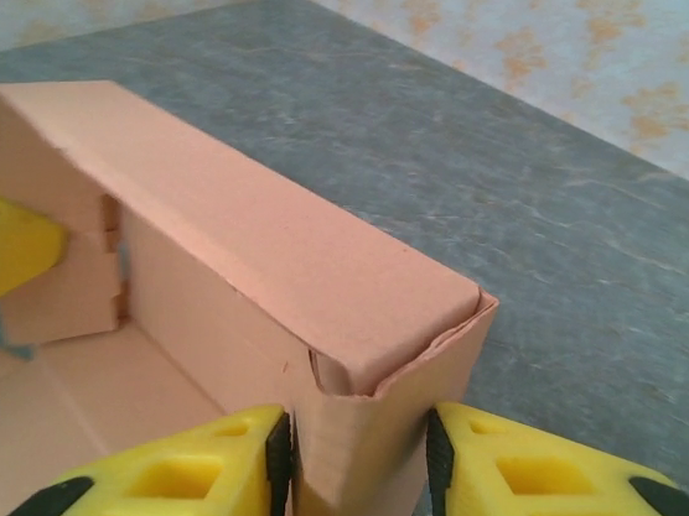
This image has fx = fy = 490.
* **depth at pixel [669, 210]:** 14.4in.
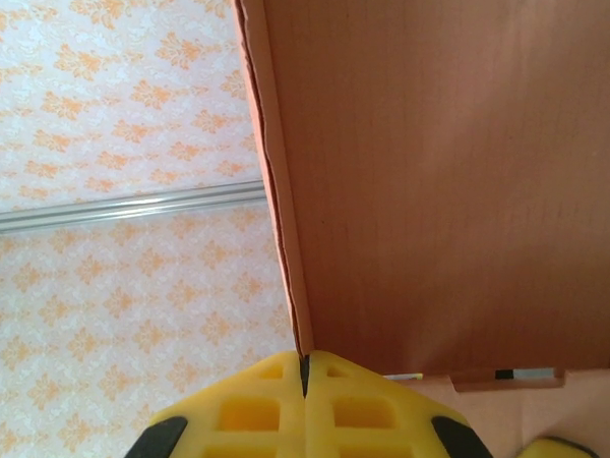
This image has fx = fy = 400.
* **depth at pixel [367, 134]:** 3.6in.
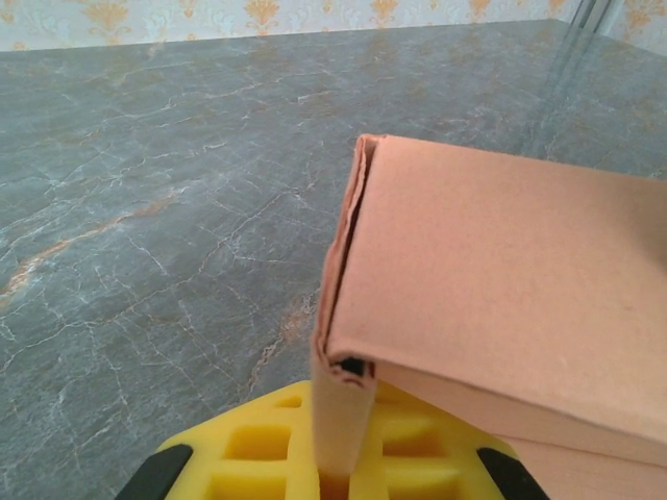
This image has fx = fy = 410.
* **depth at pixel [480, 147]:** 11.0in.
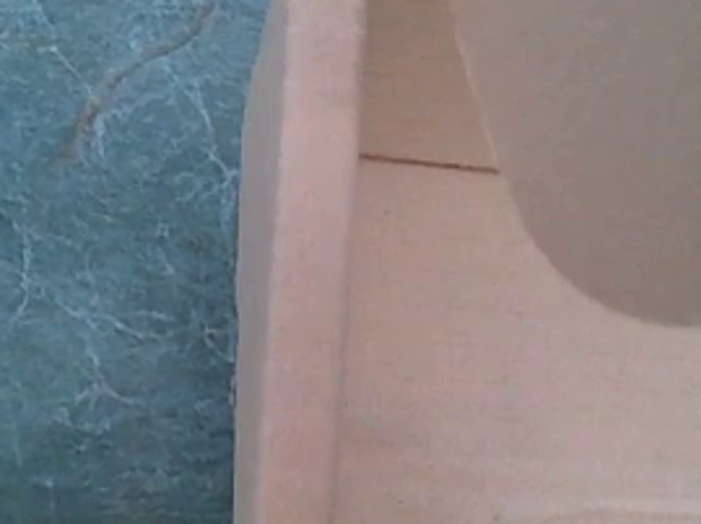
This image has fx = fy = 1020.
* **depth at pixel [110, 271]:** 5.1in.
